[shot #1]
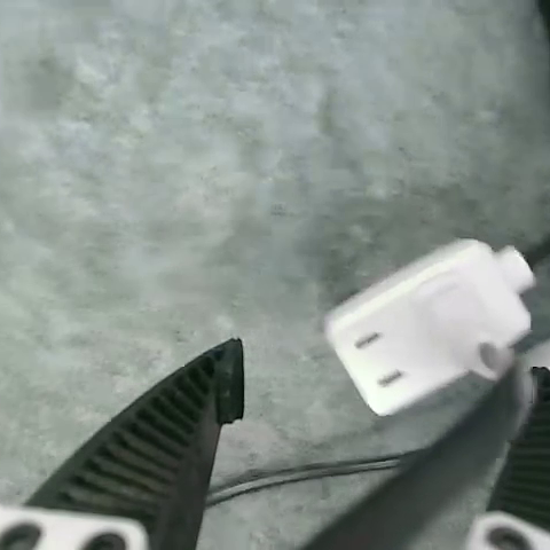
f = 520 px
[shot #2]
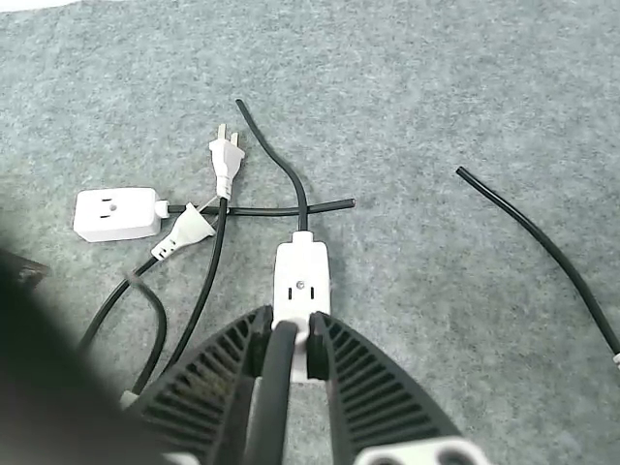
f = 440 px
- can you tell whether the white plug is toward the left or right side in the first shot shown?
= right
